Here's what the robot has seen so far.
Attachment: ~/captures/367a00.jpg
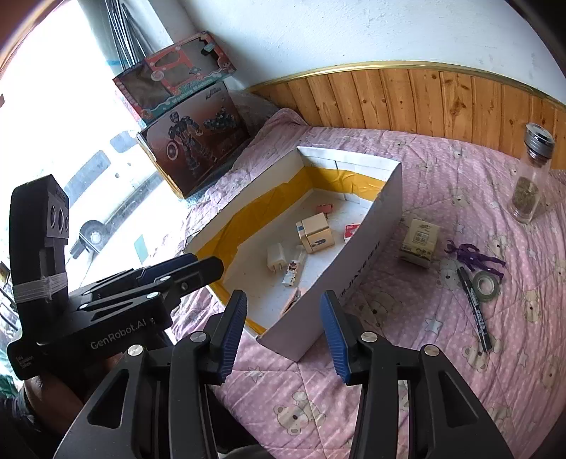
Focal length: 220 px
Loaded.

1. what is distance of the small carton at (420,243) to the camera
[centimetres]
28.0 cm
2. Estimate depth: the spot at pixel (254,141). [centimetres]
77.5 cm
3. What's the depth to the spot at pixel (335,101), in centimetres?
62.0 cm
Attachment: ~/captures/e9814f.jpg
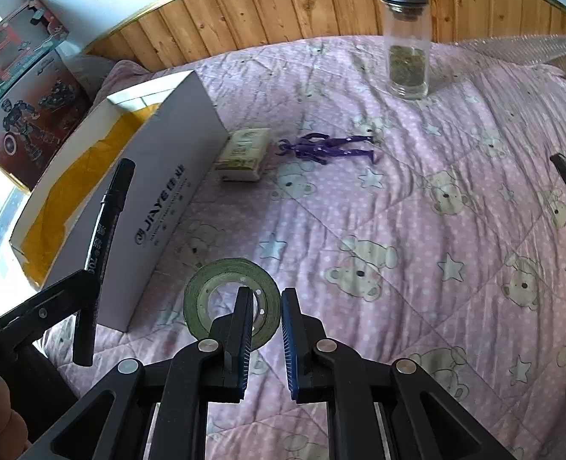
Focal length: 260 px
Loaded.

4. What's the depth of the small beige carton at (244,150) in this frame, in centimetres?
29.9 cm
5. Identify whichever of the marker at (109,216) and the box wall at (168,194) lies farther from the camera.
the box wall
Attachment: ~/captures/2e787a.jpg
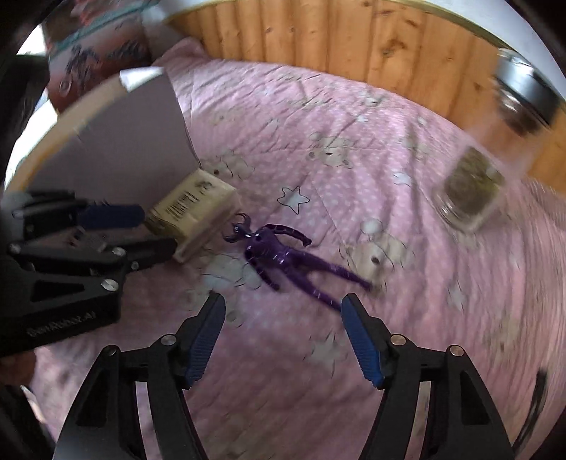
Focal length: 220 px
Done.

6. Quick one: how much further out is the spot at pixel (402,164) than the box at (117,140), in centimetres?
7.9 cm
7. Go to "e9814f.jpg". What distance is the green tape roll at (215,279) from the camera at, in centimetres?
12.5 cm
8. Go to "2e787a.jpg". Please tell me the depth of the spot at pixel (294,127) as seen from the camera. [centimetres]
23.4 cm
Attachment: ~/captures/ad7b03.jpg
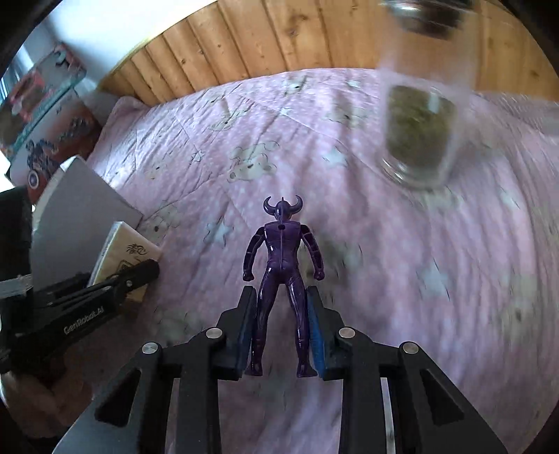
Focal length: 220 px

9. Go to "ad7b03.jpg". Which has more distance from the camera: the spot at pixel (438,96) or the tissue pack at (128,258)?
the tissue pack at (128,258)
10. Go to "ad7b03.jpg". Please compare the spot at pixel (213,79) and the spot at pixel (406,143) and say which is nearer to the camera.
the spot at pixel (406,143)
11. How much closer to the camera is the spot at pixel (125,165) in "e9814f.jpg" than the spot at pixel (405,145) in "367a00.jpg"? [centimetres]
34.4 cm
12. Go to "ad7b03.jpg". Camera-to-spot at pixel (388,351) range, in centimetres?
6.6 cm
